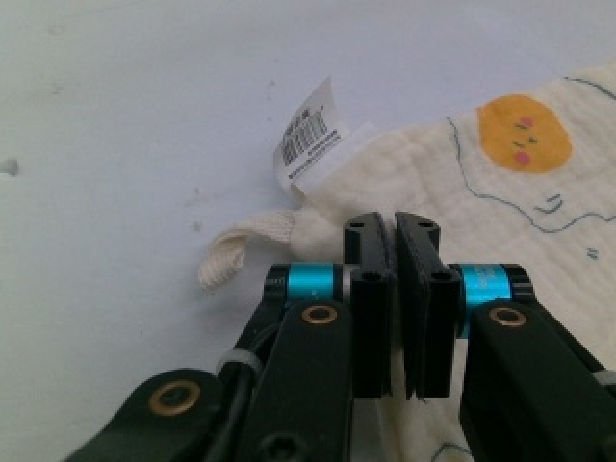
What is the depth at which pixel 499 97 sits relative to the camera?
0.154 metres

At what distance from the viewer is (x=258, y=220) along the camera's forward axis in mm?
105

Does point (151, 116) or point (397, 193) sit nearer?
point (397, 193)

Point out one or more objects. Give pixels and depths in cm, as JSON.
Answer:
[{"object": "cloth", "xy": [591, 222], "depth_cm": 12.6}, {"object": "white label", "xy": [310, 145], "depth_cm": 10.9}]

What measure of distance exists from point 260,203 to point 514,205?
8.0 cm

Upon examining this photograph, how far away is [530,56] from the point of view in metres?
0.167

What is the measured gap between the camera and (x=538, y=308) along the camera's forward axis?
2.84 inches

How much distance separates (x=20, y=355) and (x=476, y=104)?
6.25 inches

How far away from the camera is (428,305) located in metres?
0.072

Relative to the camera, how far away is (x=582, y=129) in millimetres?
147

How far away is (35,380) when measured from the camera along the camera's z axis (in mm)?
102

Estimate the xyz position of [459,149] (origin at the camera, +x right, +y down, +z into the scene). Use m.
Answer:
(0.052, -0.028, 0.140)

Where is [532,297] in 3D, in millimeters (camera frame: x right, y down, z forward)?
(41, 12, 73)

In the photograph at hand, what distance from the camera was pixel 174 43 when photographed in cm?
16.4

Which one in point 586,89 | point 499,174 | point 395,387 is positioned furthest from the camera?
point 586,89

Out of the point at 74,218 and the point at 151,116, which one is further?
the point at 151,116

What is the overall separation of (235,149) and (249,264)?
48mm
